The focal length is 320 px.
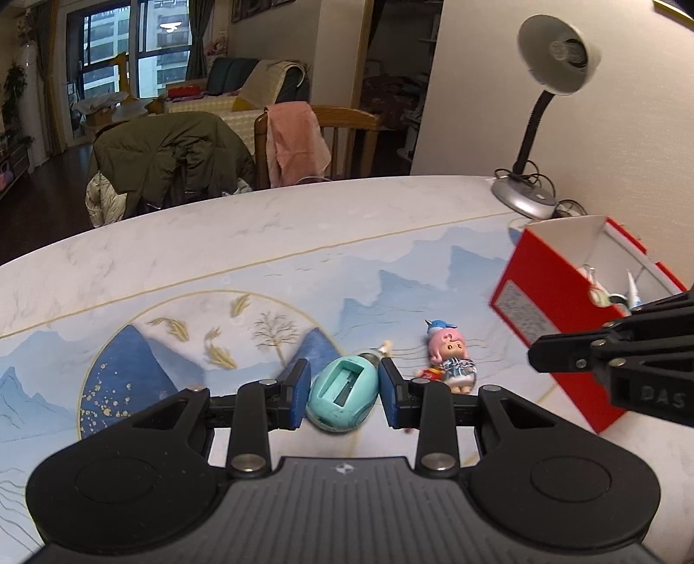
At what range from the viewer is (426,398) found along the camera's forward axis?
91 mm

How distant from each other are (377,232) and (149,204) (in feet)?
3.043

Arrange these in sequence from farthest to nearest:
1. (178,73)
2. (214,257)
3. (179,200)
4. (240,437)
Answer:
1. (178,73)
2. (179,200)
3. (214,257)
4. (240,437)

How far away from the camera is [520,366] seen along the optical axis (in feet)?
0.957

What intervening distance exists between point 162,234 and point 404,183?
17.15 inches

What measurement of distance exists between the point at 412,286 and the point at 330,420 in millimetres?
258

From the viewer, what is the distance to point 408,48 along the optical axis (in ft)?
10.464

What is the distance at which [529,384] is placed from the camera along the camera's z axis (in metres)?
0.275

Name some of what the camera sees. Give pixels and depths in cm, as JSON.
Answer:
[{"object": "teal egg-shaped pencil sharpener", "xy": [341, 397], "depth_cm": 13.5}]

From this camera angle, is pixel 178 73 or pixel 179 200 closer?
pixel 179 200

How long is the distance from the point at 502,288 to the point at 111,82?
4872 mm

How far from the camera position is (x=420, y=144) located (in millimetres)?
1147

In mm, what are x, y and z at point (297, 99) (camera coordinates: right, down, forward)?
(-283, -1174, 1751)

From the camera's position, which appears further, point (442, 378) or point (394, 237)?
point (394, 237)

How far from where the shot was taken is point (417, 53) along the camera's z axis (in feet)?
10.120

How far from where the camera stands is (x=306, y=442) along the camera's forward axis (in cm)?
21.9

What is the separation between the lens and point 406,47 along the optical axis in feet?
10.539

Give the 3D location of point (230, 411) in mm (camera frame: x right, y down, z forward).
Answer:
(-34, 36, 89)
